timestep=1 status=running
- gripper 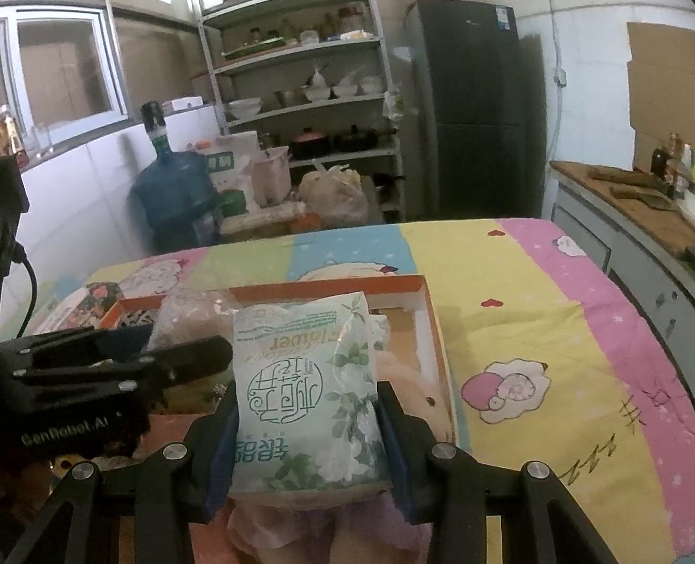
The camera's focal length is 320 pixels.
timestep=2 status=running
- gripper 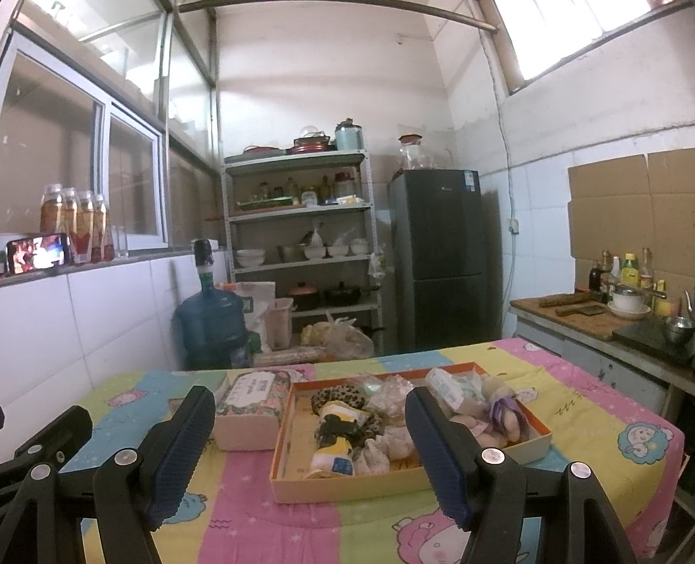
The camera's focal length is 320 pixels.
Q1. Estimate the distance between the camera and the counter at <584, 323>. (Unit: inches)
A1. 34.8 inches

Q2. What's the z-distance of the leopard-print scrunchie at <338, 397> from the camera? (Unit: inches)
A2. 15.4 inches

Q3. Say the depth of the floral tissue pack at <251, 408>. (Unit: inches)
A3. 13.8 inches

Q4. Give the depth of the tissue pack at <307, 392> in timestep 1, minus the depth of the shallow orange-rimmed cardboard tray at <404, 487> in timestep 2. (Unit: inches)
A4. -6.5 inches

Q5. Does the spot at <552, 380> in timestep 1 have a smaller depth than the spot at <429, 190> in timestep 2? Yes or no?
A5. yes

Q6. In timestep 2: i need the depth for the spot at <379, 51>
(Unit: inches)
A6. 95.0 inches

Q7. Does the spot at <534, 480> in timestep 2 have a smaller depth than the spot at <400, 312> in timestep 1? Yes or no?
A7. yes

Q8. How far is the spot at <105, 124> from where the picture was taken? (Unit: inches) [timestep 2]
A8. 28.8 inches

